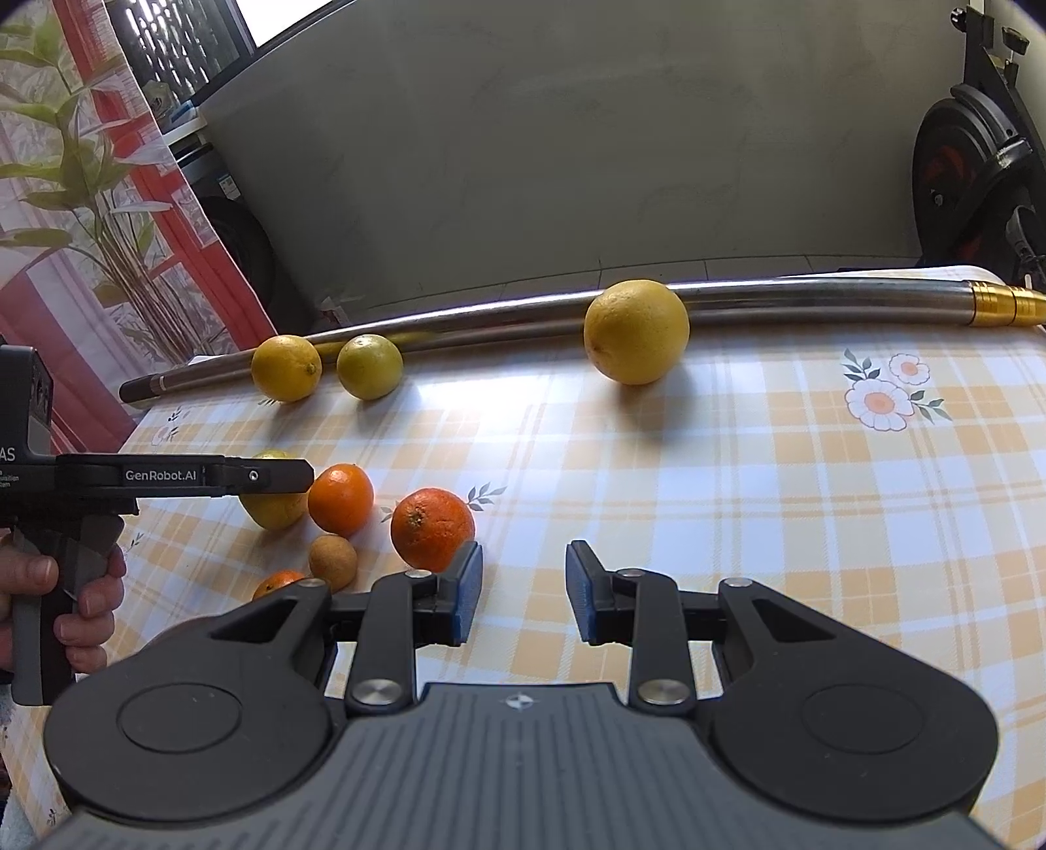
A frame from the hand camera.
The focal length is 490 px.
(1) Suppose someone at the camera is told the long metal pole near 822,299 is rightward of the big lemon near 285,364. Were they told the truth?
Solution: Yes.
(2) Suppose the planner mirrors the frame horizontally. Which side, right or left, holds the yellow checked cloth near 858,470?
Solution: Left.
(3) Say the long metal pole near 822,299 is blown rightward. Does it drift toward the edge or the middle of the image?
Solution: The edge.
(4) Quick one: tapping the big lemon near 285,364 to move it nearer the yellow-green fruit near 637,323. left or right side, as seen in the image?
Solution: Left.
(5) Say the yellow checked cloth near 858,470 is blown rightward. Does it drift toward the middle or the edge of the image?
Solution: The edge.
